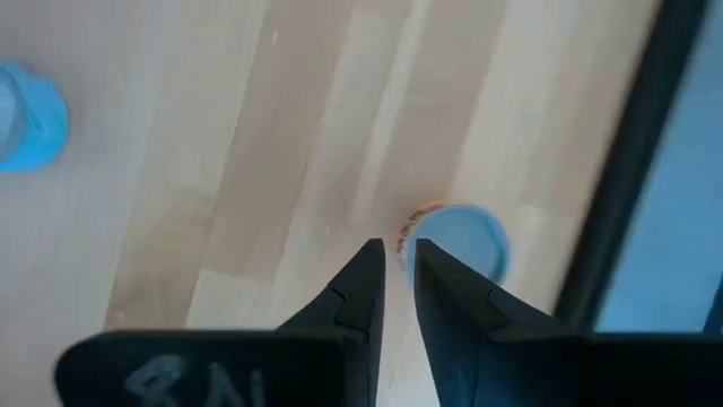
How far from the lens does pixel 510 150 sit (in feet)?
0.796

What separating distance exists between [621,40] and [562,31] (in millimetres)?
43

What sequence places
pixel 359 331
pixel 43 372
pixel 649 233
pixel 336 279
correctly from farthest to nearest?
1. pixel 649 233
2. pixel 43 372
3. pixel 336 279
4. pixel 359 331

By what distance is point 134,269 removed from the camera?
22.6cm

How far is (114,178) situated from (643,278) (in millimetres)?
356

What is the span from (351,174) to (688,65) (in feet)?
0.745

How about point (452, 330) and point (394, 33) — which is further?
point (394, 33)

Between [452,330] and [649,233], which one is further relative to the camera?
[649,233]

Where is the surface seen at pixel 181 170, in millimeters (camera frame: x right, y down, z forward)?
(-110, -19, 224)

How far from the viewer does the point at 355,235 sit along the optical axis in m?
0.238

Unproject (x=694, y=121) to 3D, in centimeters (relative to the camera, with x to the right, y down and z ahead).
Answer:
(23.0, -5.5, 25.0)

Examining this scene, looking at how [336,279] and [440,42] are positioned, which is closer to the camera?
[336,279]

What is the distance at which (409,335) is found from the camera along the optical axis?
0.247 m

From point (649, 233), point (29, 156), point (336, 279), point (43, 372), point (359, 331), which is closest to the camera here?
point (359, 331)

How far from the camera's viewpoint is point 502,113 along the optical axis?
0.787 feet

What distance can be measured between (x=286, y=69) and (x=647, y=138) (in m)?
0.236

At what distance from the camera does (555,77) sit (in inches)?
9.50

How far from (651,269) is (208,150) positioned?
31.0 cm

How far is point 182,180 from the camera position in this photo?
22.4 cm

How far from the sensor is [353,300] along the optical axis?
0.228ft

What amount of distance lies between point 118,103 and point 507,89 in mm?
242

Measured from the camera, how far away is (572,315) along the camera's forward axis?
24.9 cm

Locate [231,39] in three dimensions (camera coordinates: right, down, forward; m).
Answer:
(-0.078, -0.098, 0.220)
